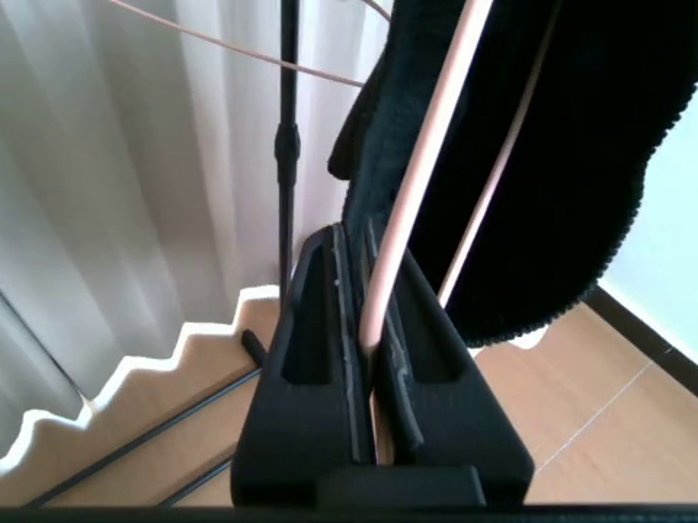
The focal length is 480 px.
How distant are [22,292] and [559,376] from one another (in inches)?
54.70

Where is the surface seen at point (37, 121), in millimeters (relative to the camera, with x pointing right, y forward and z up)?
(-462, 666, 209)

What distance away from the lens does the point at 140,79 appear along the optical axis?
70.6cm

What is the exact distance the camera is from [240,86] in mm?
804

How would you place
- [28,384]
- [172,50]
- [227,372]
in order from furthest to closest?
[227,372] → [28,384] → [172,50]

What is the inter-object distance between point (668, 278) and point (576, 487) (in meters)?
0.657

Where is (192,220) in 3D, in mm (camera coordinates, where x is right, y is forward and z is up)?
(-326, 965, 87)

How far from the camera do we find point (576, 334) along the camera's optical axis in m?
1.536

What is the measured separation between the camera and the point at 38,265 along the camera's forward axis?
0.825 metres

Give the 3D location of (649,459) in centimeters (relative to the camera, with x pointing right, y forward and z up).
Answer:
(78.4, 127.9, -52.0)

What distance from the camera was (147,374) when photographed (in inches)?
49.48

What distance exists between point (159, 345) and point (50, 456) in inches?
14.36

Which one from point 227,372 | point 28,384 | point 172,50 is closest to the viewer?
point 172,50

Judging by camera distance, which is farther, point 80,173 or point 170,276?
point 170,276

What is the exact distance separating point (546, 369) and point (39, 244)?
1345 mm

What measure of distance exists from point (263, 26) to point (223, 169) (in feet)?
0.919

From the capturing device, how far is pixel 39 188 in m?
0.737

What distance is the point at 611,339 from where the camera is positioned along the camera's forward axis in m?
1.535

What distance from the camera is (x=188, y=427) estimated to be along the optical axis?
1183 millimetres

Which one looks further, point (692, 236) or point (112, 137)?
point (692, 236)

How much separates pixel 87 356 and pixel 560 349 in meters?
1.328

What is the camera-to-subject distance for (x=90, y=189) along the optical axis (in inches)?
31.20
